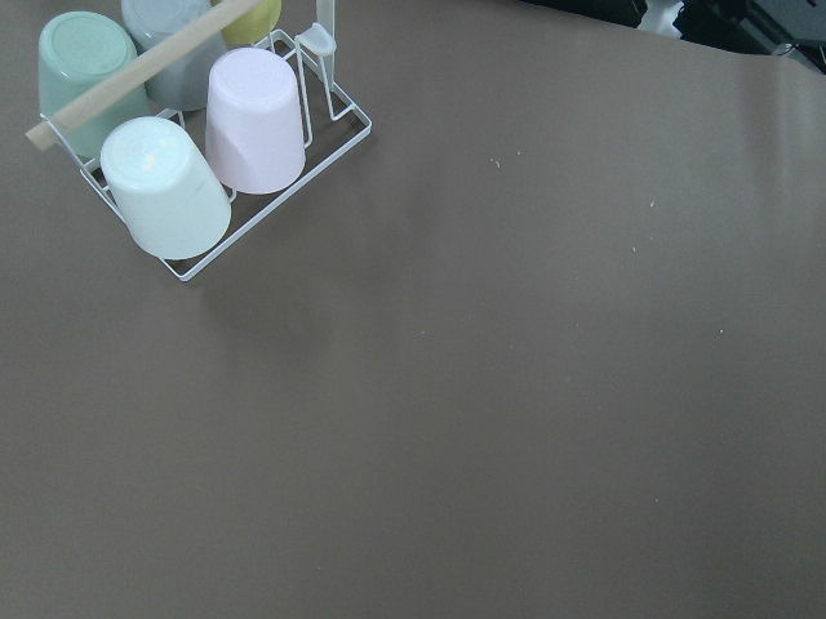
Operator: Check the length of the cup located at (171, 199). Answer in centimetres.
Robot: 10.3 centimetres.
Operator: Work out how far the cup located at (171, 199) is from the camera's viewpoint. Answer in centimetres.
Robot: 38.9 centimetres.
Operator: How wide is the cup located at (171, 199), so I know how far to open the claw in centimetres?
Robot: 6.5 centimetres.
